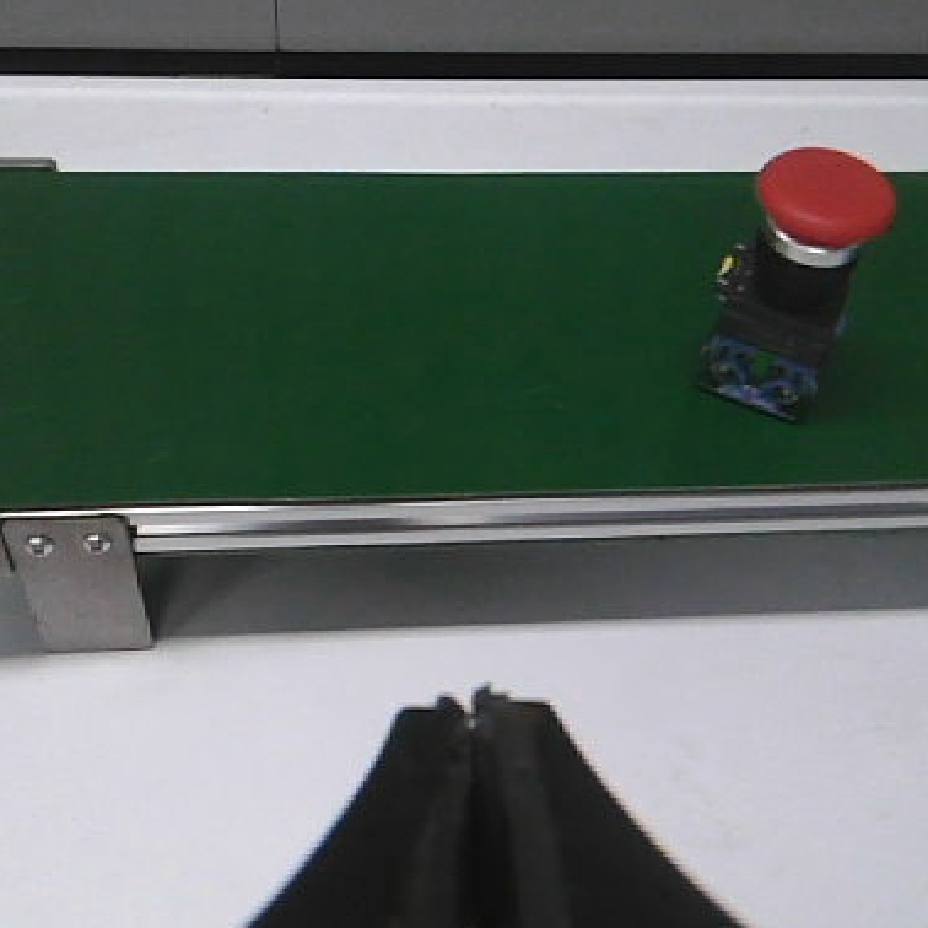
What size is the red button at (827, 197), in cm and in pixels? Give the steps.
Real span ≈ 3.9 cm
Edge pixels: (759, 197), (894, 197)
Apparent span = 894 − 759 = 135 px
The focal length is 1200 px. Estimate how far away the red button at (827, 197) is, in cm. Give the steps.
Distance from the camera = focal length × real span / apparent span = 1200 × 3.9 / 135 = 34.7 cm
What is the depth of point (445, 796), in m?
0.098
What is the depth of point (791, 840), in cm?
37.2
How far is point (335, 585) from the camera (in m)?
0.418
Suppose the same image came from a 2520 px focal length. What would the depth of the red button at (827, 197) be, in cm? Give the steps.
Distance from the camera = focal length × real span / apparent span = 2520 × 3.9 / 135 = 72.8 cm
